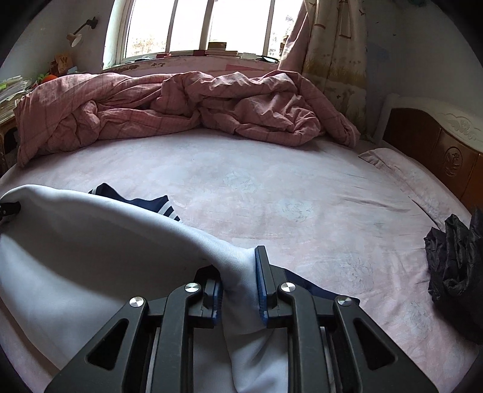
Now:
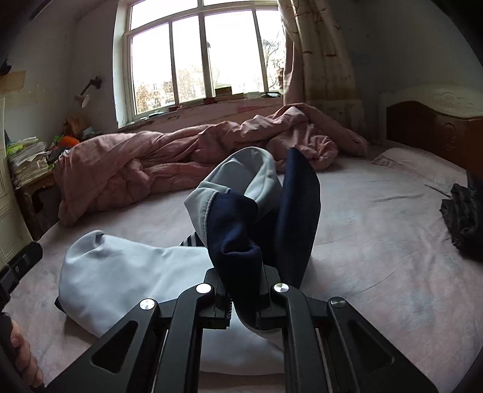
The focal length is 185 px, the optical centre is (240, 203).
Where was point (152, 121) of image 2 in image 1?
[136, 66]
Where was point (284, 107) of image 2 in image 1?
[274, 72]
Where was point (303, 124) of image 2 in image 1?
[289, 93]
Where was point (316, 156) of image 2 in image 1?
[291, 129]
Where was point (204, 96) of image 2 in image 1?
[196, 48]
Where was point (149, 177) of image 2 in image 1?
[100, 121]
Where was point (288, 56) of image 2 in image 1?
[297, 25]
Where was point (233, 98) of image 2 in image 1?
[225, 54]
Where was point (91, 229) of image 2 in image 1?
[33, 173]
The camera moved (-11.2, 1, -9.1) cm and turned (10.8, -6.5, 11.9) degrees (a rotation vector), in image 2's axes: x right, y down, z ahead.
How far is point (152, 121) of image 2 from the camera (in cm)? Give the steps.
Same point in image 1: (136, 66)
Lens distortion: too large to triangulate
Depth ≈ 121.2 cm
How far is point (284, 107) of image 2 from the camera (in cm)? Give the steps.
Same point in image 1: (274, 72)
Lens distortion: too large to triangulate
Depth ≈ 90.0 cm
